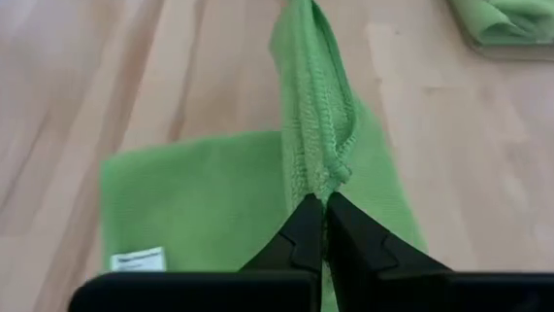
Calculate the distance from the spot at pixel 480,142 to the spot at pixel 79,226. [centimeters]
About 32.7 cm.

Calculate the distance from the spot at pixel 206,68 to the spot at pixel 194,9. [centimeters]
About 8.1 cm.

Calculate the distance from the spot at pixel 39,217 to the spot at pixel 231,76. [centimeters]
About 18.0 cm.

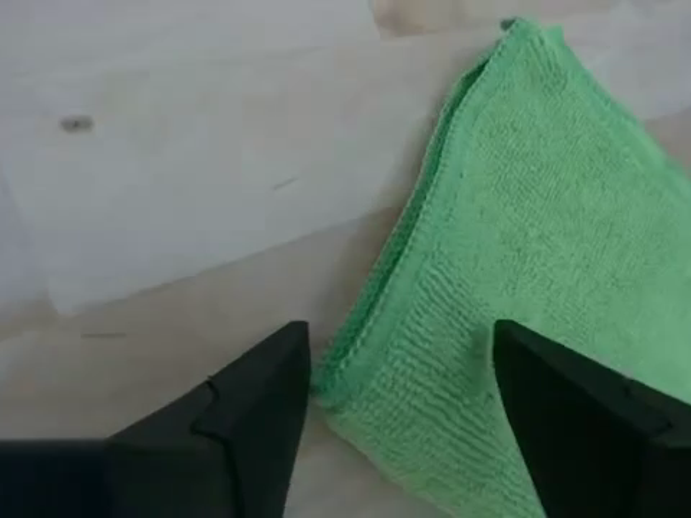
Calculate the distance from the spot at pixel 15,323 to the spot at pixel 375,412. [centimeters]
About 7.5 cm.

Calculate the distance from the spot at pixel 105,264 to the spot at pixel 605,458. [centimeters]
About 9.5 cm.

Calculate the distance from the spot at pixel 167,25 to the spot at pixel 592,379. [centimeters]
About 11.4 cm.

